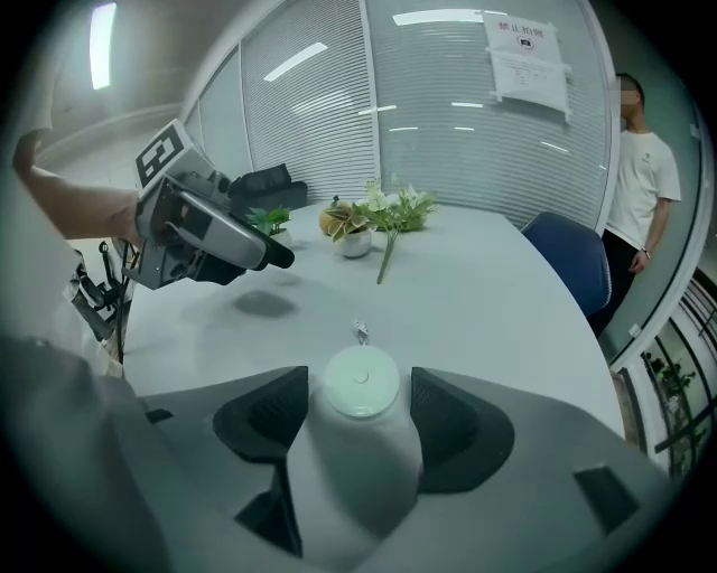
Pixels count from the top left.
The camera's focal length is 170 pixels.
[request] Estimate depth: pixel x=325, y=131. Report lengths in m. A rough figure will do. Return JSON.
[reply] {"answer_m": 0.73}
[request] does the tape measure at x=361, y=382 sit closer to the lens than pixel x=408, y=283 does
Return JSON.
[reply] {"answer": true}
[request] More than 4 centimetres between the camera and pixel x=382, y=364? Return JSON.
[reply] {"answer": true}
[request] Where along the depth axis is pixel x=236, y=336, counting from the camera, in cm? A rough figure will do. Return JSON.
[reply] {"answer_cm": 16}
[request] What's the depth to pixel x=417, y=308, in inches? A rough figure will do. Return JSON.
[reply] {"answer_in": 7}
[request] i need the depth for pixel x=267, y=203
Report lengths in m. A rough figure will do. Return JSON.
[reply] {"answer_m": 0.93}
